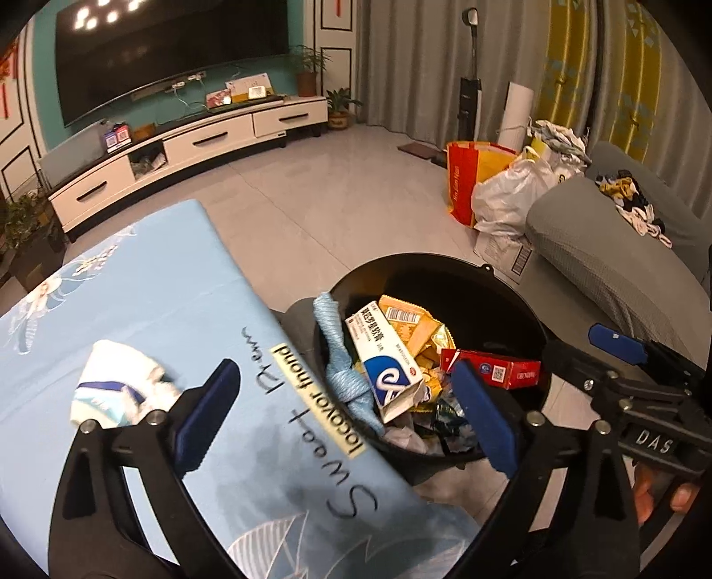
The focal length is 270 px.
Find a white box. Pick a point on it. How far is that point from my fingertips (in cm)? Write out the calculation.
Where the fingertips would meet: pixel (344, 357), depth ≈ 13.1 cm
White box: pixel (394, 374), depth ≈ 20.7 cm
Ahead = object depth - fingertip depth = 20.7 - 13.1 = 7.6 cm
Right of the fingertips ≈ 4.0 cm
Down from the fingertips ≈ 3.6 cm
Distance = √(ahead² + right² + down²) = √(7.6² + 4.0² + 3.6²) = 9.3 cm
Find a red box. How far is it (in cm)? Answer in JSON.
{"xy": [505, 373], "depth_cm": 18.5}
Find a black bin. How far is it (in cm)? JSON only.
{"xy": [485, 316], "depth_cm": 28.8}
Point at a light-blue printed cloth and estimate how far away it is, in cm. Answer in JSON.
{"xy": [288, 487], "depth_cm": 14.3}
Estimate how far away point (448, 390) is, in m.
0.225
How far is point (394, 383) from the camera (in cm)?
20.0
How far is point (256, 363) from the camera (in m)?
0.209
